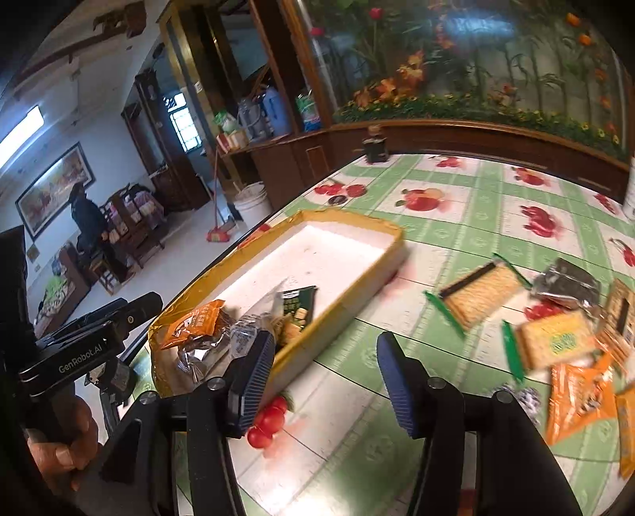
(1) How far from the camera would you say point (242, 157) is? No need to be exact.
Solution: about 74 inches
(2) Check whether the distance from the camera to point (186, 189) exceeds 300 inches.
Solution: no
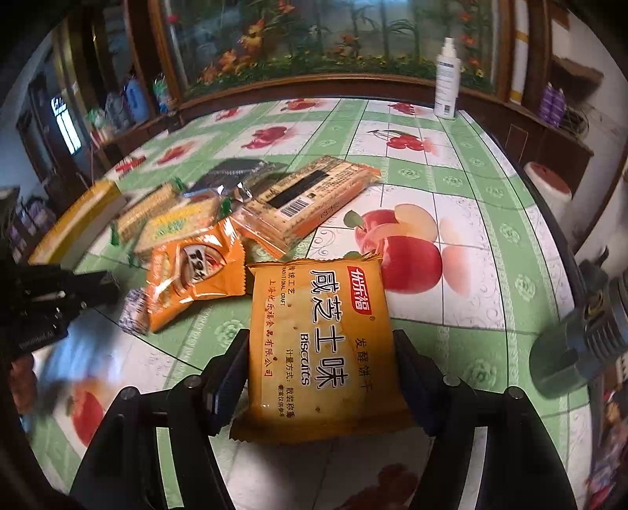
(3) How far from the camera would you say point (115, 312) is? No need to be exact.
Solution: about 6 inches
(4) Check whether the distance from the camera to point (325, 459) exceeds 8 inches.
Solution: no
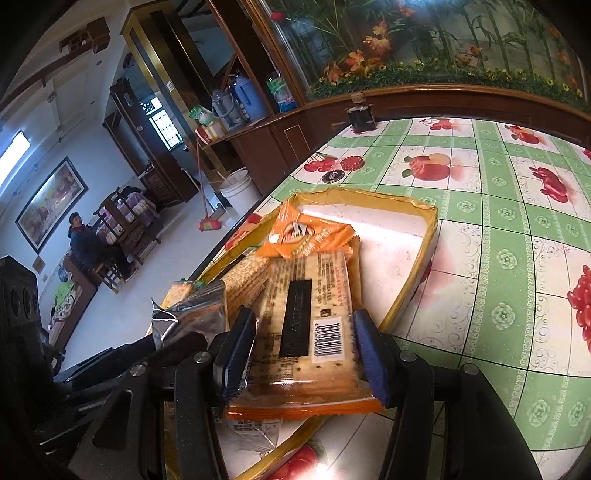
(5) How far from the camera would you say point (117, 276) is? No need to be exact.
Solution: about 93 inches
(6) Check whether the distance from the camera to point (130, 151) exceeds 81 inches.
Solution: yes
